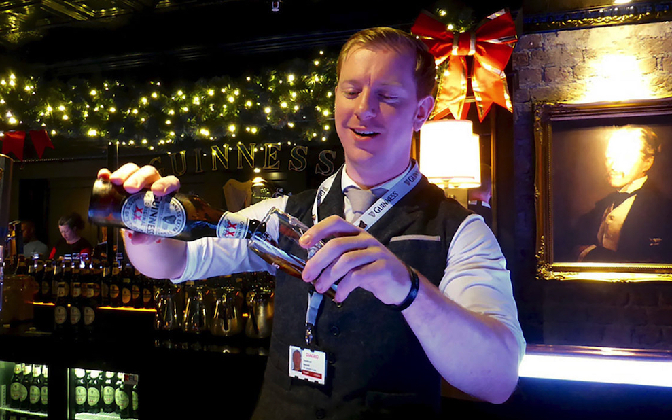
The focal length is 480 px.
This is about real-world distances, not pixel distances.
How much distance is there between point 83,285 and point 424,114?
9.86ft

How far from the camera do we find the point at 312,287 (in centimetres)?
119

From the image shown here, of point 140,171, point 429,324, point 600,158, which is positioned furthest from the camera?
point 600,158

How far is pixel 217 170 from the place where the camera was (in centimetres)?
378

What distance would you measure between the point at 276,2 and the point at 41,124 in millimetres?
2210

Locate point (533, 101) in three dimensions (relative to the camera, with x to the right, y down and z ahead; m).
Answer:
(1.27, -0.70, 3.15)

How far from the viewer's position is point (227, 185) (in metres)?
3.77

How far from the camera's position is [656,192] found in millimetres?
2927

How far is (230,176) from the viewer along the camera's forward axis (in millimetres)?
3783

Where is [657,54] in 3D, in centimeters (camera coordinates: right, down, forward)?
(197, -96, 299)

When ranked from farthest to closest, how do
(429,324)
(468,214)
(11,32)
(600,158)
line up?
1. (11,32)
2. (600,158)
3. (468,214)
4. (429,324)

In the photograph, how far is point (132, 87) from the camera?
12.0 ft

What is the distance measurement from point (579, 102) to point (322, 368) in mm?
2654

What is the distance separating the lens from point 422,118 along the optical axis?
4.12ft

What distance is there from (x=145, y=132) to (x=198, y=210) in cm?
287

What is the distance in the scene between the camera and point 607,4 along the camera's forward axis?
9.86ft

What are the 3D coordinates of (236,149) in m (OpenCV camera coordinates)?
(-0.76, -0.46, 3.72)

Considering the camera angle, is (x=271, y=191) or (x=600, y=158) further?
(x=271, y=191)

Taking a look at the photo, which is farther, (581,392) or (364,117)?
(581,392)

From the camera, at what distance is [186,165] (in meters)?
3.83

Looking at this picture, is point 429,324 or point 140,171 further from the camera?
point 140,171

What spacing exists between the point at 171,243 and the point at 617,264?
2771 millimetres

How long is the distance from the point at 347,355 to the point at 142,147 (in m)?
3.24
